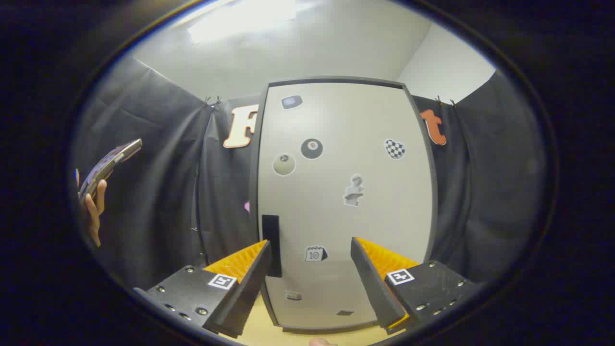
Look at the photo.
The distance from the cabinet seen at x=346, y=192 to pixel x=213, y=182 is 655 millimetres.
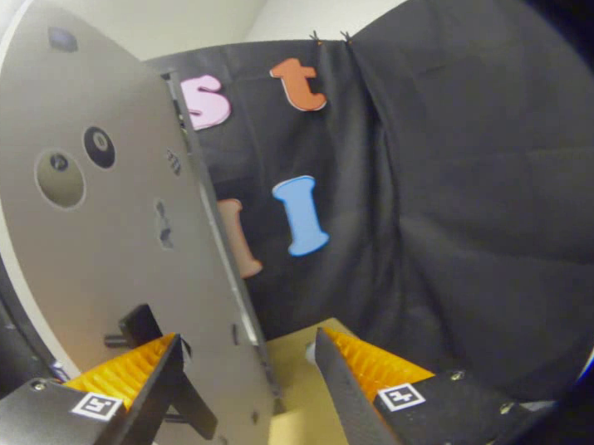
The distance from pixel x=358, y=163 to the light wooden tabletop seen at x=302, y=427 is 944 millimetres.
